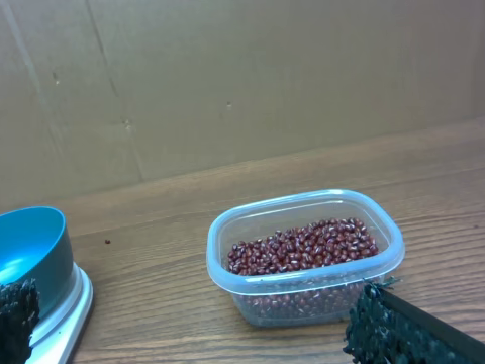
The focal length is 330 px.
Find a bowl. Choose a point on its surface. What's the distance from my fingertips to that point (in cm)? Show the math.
Where the fingertips would meet: pixel (197, 301), depth ≈ 9.5 cm
Bowl: pixel (309, 296), depth ≈ 25.3 cm
Ahead = object depth - fingertip depth = 25.3 - 9.5 = 15.8 cm
Right of the fingertips ≈ 8.7 cm
Down from the fingertips ≈ 5.5 cm
Total distance = sqrt(ahead^2 + right^2 + down^2) = sqrt(15.8^2 + 8.7^2 + 5.5^2) = 18.9 cm
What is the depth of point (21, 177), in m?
0.66
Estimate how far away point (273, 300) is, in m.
0.26
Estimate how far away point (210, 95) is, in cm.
57.3
